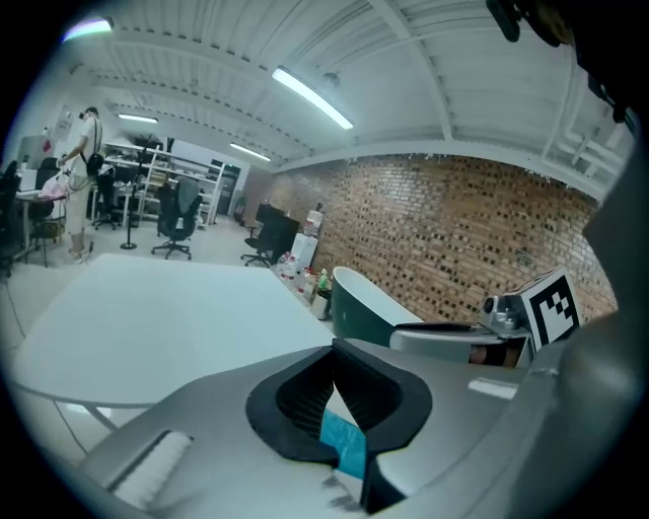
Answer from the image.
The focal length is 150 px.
**Question:** At what distance from the camera does the point at (450, 214) appear?
**Answer:** approx. 1.26 metres

**Question:** What's nearer the camera in this picture, the point at (307, 139) or the point at (261, 153)?
**Answer:** the point at (307, 139)

**Question:** Of the two, the point at (274, 144) and the point at (190, 198), which one is farther back?
**Answer:** the point at (274, 144)

**Question:** For this photo, is the point at (307, 186) or the point at (340, 235) closer to the camera?
**Answer:** the point at (340, 235)

**Question:** I'd like to know the distance between the point at (307, 186) and the point at (307, 139).
**Answer:** approx. 1.02 metres

